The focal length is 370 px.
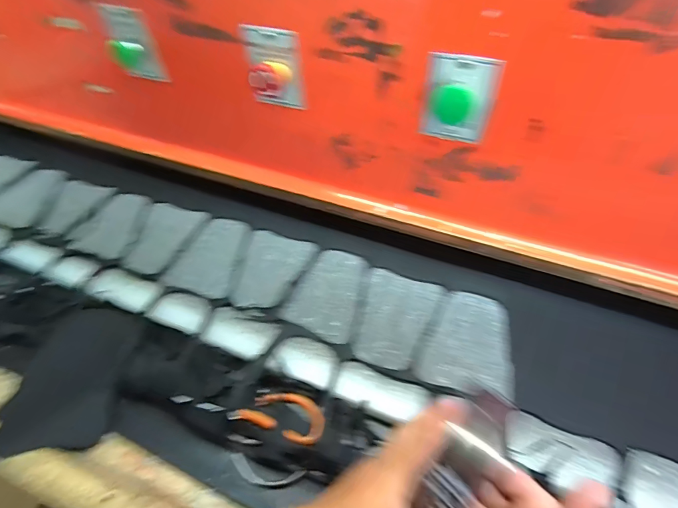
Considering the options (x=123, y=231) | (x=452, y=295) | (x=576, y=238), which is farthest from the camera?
(x=123, y=231)

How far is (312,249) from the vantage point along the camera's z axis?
0.57 m

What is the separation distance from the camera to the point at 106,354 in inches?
19.17

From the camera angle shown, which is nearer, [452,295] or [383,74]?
[383,74]

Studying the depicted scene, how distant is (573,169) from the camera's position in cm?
38.7

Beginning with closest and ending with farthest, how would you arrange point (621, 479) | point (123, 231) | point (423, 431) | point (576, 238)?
point (423, 431), point (621, 479), point (576, 238), point (123, 231)

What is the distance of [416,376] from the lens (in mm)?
452

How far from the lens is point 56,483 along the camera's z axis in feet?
1.26

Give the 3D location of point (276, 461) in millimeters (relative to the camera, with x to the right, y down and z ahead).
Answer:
(-69, 230, 415)

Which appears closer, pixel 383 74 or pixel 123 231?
pixel 383 74

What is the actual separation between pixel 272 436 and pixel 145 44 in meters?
0.52

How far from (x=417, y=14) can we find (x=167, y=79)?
37.1 centimetres

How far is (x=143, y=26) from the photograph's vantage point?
464 millimetres

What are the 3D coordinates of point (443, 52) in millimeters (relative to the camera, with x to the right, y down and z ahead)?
(97, -188, 349)

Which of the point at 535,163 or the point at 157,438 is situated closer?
the point at 535,163

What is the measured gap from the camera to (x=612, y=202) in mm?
391

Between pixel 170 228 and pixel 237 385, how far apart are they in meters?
0.30

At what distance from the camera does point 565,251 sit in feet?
1.50

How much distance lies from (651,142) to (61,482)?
664 millimetres

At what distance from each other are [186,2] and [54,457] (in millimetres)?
517

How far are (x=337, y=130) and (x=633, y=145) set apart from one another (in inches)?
12.16

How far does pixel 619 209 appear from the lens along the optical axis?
1.291 feet

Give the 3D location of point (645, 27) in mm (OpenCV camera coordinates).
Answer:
(229, -170, 280)
